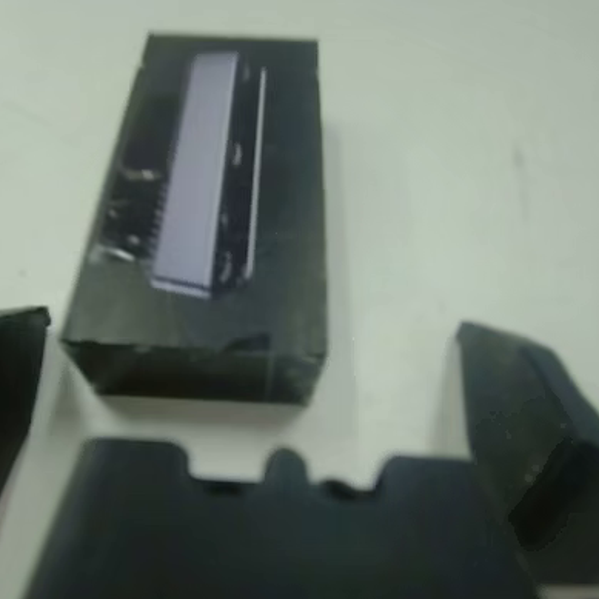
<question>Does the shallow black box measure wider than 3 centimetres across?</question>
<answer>yes</answer>
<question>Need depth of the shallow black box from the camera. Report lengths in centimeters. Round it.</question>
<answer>It's roughly 9 centimetres from the lens.</answer>
